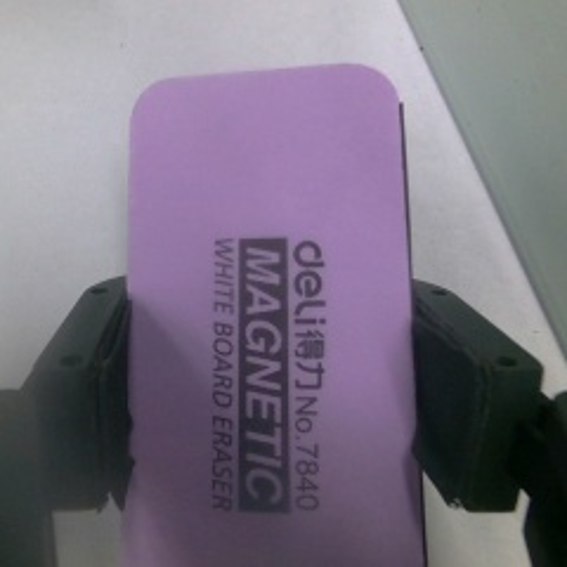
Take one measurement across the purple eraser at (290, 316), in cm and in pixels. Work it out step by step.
Actual span ≈ 4.3 cm
Endpoints: (133, 316), (409, 316)
Span in pixels = 409 - 133 = 276 px
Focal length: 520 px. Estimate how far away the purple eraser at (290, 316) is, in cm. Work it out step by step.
Distance = focal length × actual span / span in pixels = 520 × 4.3 / 276 = 8.1 cm
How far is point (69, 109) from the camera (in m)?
0.154
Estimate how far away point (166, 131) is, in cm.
8.6
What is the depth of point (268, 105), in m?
0.084
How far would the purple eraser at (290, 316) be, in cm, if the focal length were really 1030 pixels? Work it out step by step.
Distance = focal length × actual span / span in pixels = 1030 × 4.3 / 276 = 16.0 cm
